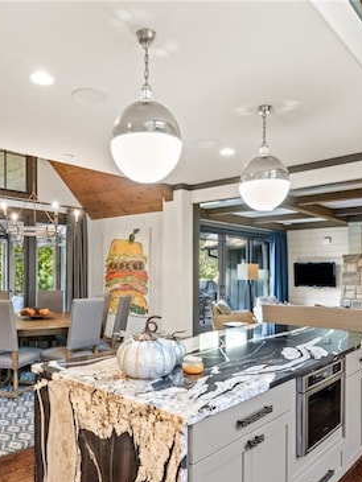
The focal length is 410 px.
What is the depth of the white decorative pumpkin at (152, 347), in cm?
179.9
